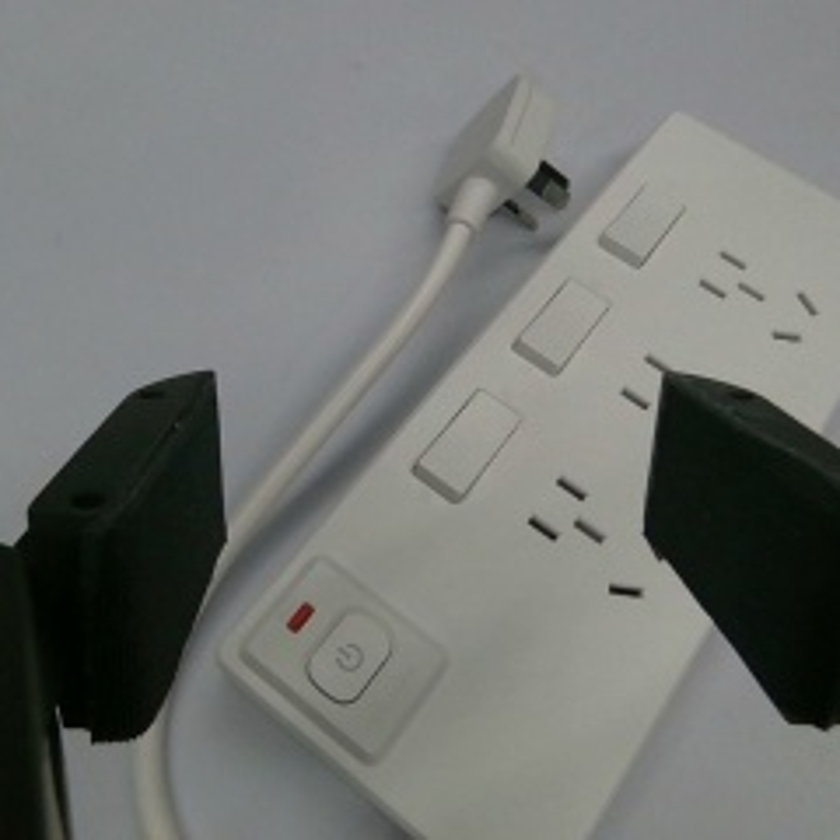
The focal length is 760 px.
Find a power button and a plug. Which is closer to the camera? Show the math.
Power button: pixel (348, 656), depth ≈ 16.5 cm
Plug: pixel (495, 169), depth ≈ 21.9 cm
Compare the depths: 16.5 < 21.9
Closer: power button
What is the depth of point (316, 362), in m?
0.23
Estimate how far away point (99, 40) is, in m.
0.27
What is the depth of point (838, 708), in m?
0.08
